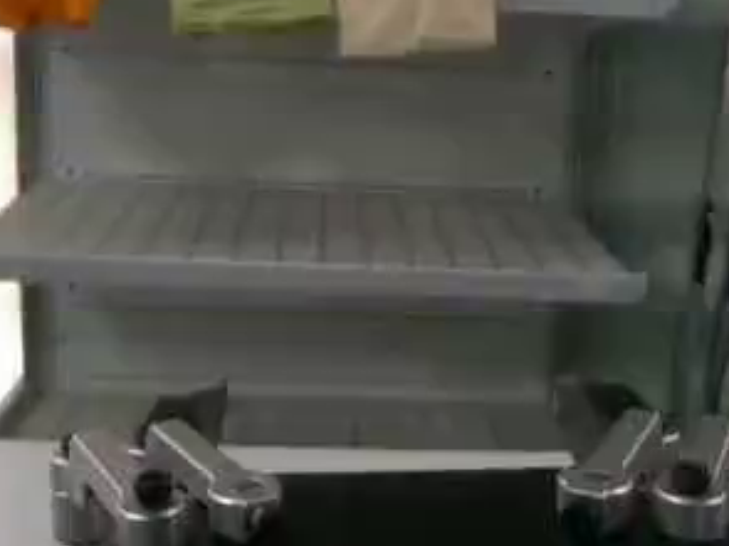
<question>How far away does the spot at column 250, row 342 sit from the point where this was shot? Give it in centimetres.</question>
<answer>144 centimetres.</answer>
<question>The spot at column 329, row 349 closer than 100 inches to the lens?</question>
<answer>Yes.</answer>
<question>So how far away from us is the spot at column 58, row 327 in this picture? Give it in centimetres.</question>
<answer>143 centimetres.</answer>
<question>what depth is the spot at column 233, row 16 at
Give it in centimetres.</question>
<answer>92 centimetres.</answer>
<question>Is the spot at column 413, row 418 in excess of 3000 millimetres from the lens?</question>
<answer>No.</answer>
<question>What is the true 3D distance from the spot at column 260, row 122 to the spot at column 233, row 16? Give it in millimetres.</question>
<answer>428 millimetres.</answer>
